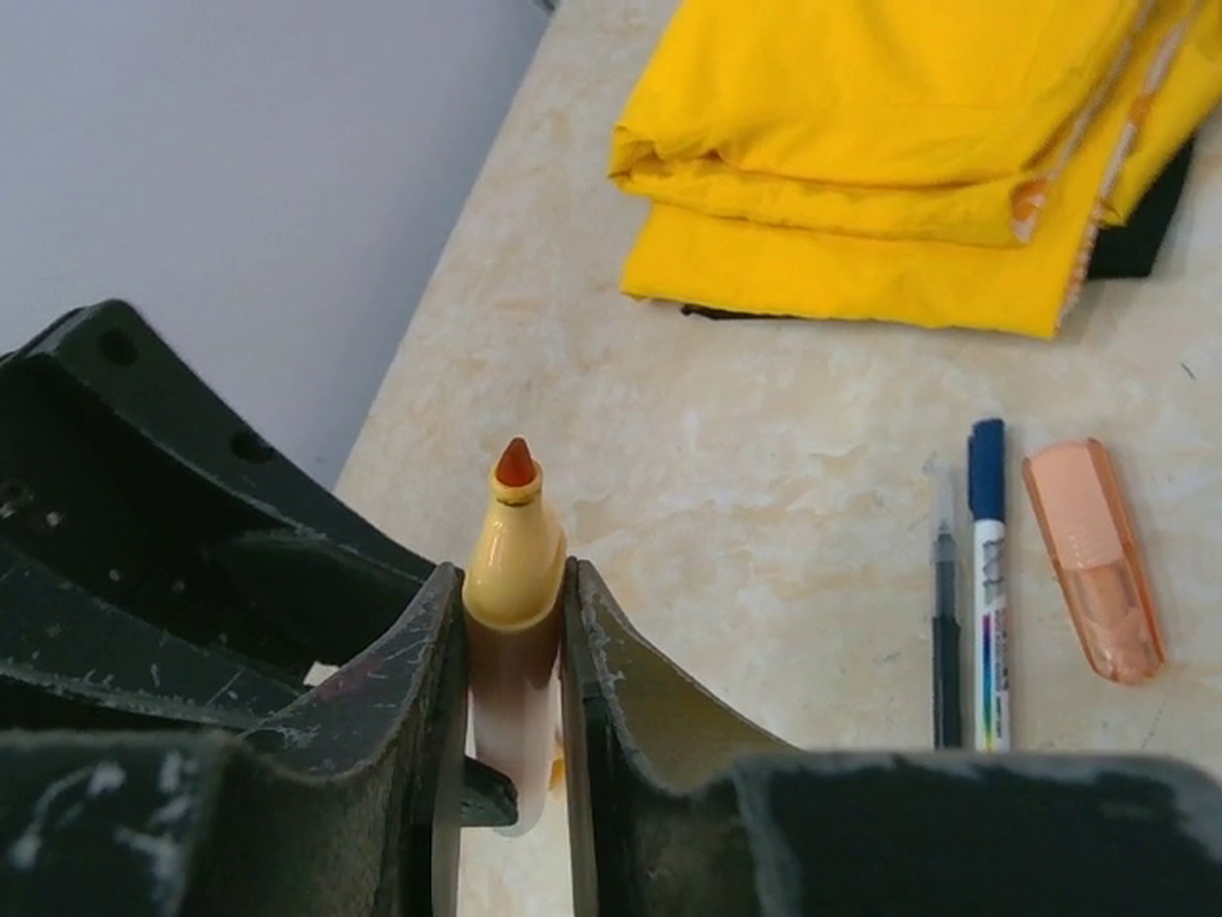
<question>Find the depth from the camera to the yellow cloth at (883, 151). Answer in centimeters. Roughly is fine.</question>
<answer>37</answer>
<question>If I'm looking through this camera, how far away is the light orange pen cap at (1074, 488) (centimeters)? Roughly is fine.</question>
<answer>28</answer>
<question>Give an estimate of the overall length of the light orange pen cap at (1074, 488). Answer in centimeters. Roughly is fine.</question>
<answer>8</answer>
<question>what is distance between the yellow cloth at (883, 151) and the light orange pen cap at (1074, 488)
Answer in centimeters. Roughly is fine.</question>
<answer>18</answer>
